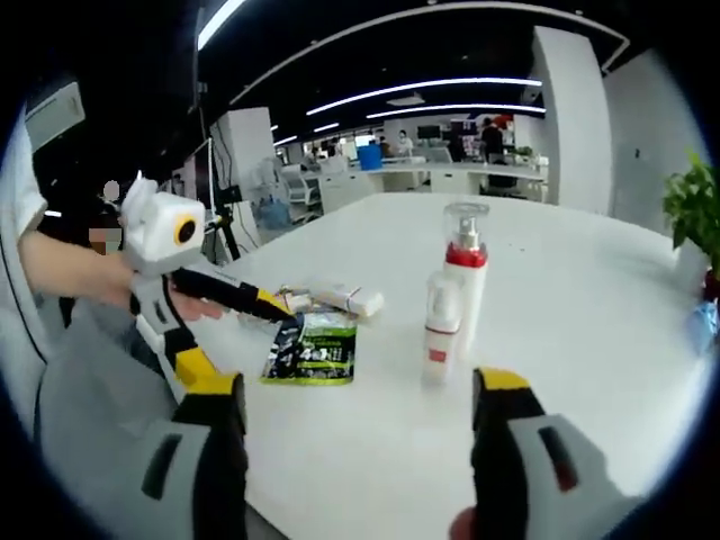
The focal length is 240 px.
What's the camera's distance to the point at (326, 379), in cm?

23.9 centimetres

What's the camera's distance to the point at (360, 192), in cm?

278.5 centimetres

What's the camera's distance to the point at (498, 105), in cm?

376.6 centimetres

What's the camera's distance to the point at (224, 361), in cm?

27.6 centimetres

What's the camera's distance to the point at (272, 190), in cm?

366.6 centimetres

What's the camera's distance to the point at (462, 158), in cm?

368.5 centimetres

